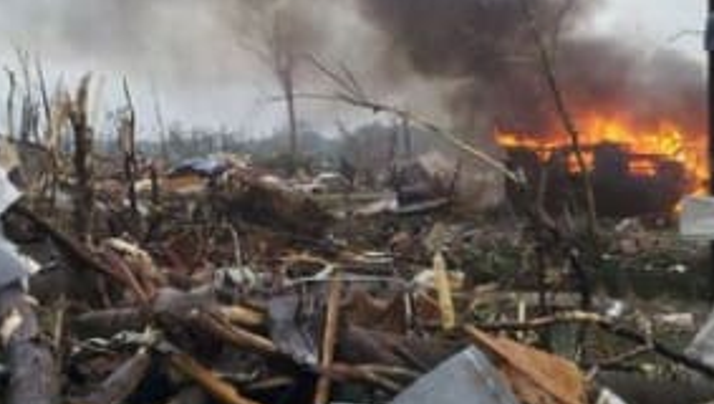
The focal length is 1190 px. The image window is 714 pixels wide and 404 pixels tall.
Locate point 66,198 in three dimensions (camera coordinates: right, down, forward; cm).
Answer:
(-389, -5, 1585)

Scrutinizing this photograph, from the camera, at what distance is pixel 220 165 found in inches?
710

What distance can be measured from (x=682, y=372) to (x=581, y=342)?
1.04 meters

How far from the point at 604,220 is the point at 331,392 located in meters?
14.0

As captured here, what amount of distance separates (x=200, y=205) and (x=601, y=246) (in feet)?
16.7

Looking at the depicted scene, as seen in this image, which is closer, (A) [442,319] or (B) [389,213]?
(A) [442,319]

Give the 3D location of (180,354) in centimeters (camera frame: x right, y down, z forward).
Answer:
(-98, 85, 659)

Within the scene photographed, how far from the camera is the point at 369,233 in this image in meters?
17.0

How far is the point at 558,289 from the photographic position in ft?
42.7

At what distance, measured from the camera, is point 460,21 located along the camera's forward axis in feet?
79.6

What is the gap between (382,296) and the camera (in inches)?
337

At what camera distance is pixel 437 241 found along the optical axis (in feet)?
52.5

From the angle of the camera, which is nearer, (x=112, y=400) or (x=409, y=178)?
(x=112, y=400)

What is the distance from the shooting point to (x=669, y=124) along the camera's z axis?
2226cm

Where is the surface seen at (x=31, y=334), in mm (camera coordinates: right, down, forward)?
(-1561, 636, 5661)

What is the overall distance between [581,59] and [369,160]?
51.1 ft

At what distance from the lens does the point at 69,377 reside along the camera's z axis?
21.4 ft

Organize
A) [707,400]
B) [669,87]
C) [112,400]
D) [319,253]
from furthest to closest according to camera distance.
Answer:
1. [669,87]
2. [319,253]
3. [707,400]
4. [112,400]

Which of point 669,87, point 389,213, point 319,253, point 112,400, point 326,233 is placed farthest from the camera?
point 669,87

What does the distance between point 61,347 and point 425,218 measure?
44.7 feet

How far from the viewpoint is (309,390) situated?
695 cm

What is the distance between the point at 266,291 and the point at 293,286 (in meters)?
0.19

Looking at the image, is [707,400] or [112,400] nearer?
[112,400]
